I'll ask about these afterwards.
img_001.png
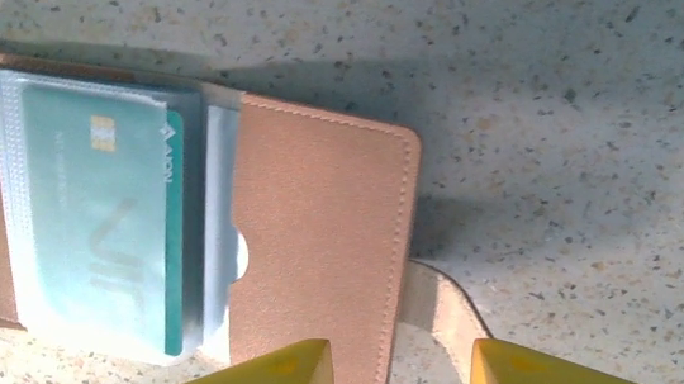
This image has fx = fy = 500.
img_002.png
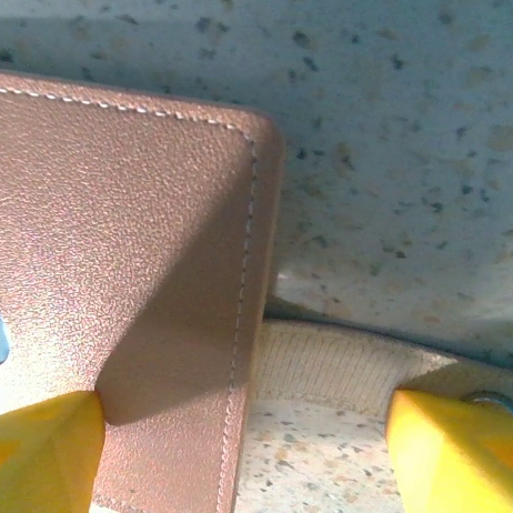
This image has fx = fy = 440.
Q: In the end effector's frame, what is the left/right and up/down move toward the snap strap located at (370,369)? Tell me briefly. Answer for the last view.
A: Jog 0.025 metres right and 0.012 metres up.
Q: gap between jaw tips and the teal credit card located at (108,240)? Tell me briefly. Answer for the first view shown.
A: Close to 0.121 metres.
